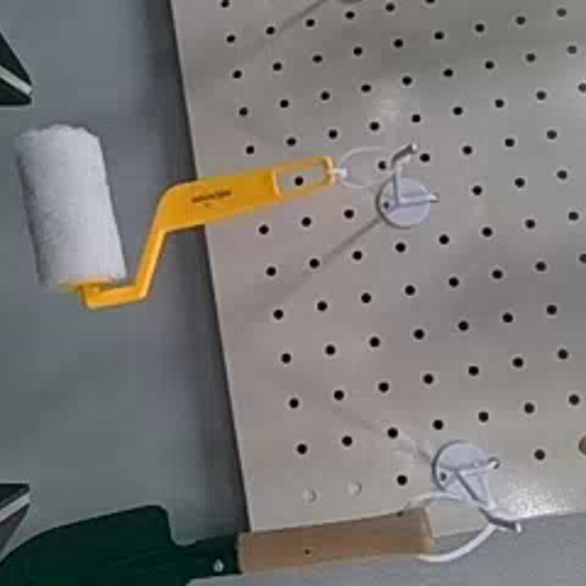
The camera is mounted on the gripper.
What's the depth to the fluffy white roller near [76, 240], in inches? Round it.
approximately 10 in
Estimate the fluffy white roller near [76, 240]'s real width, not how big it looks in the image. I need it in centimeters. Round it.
approximately 4 cm
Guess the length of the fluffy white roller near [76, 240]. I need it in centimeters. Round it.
approximately 8 cm
